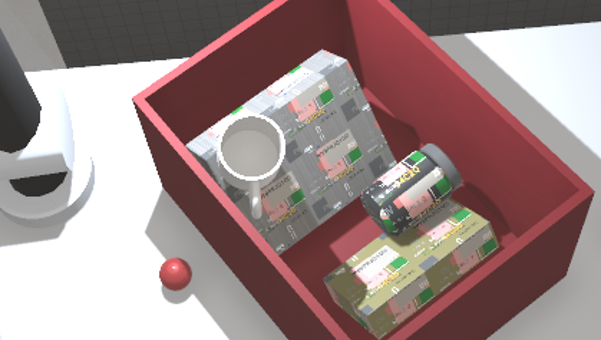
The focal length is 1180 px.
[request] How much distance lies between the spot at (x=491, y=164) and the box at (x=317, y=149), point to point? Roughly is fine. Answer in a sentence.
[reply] Taking depth into account, the spot at (x=491, y=164) and the box at (x=317, y=149) are 0.2 meters apart.
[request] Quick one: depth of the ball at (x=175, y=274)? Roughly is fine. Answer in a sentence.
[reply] In this image, the depth of the ball at (x=175, y=274) is roughly 1.4 meters.
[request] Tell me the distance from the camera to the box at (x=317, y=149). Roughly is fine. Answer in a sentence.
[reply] In camera coordinates, the box at (x=317, y=149) has a depth of 1.4 meters.
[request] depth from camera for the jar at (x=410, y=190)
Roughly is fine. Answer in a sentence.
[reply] The distance from the camera to the jar at (x=410, y=190) is 1.4 meters.
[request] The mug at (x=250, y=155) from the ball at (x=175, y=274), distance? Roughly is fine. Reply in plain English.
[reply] Straight-line distance, the mug at (x=250, y=155) to the ball at (x=175, y=274): 0.2 meters.
